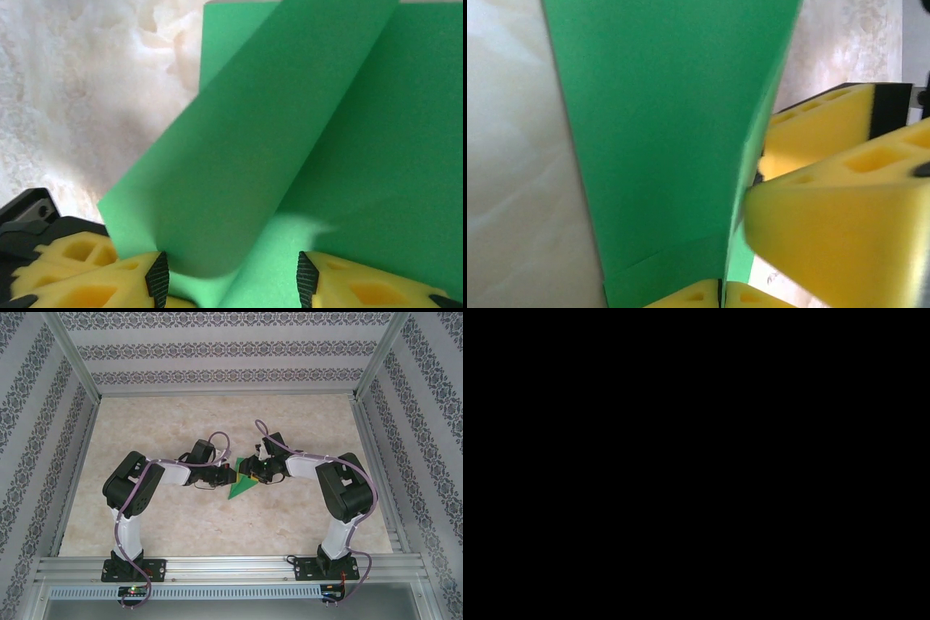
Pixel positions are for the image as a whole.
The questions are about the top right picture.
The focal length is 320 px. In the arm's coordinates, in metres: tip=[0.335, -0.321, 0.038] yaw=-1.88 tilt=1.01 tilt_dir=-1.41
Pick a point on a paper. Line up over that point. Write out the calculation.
Paper: pixel (669, 131)
Spot straight below the gripper: (722, 298)
Gap right in the picture ≈ -0.021 m
Gap up in the picture ≈ 0.048 m
Picture right, in the arm's axes = (cos(yaw), sin(yaw)) = (cos(-1.88), sin(-1.88)) = (-0.304, -0.953)
Picture up, in the arm's axes = (-sin(yaw), cos(yaw)) = (0.953, -0.304)
Move = gap right × picture right + gap up × picture up = -0.021 × (-0.304, -0.953) + 0.048 × (0.953, -0.304) = (0.052, 0.005) m
Target = tip + move = (0.335, -0.321) + (0.052, 0.005) = (0.387, -0.316) m
Length of the move = √(0.052² + 0.005²) = 0.052 m
Lined up before moving (within 0.02 m)? 0.052 ≥ 0.02, so no
